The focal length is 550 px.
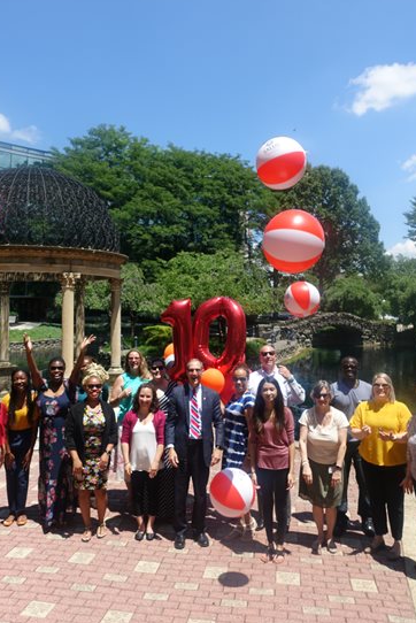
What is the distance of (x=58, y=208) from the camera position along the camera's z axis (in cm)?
1269

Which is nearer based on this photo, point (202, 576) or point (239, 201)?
point (202, 576)

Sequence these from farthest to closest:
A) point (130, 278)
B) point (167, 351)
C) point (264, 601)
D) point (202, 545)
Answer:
1. point (130, 278)
2. point (167, 351)
3. point (202, 545)
4. point (264, 601)

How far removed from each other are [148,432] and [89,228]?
8.31 m

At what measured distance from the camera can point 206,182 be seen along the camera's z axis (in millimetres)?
34676

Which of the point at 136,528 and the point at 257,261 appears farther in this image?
the point at 257,261

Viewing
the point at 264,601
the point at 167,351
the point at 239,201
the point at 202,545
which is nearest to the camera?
the point at 264,601

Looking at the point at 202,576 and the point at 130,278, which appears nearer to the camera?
the point at 202,576

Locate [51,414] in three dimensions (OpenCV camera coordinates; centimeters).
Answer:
(-169, 111, 596)

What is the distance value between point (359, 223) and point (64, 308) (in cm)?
4029

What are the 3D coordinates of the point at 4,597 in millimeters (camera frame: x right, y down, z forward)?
(-1680, 2348, 4588)

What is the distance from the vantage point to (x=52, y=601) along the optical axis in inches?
178

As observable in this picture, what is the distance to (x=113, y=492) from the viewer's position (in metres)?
7.25

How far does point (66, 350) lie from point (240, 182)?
83.1ft

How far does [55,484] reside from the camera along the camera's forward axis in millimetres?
5949

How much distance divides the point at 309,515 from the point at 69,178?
414 inches

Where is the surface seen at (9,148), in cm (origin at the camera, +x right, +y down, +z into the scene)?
(-1925, -1580, 5283)

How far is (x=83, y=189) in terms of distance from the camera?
14051 mm

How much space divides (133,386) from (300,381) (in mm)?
21134

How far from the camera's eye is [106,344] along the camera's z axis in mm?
32160

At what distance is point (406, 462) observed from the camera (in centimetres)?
534

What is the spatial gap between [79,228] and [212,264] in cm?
1495

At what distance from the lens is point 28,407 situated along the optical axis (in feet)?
19.8
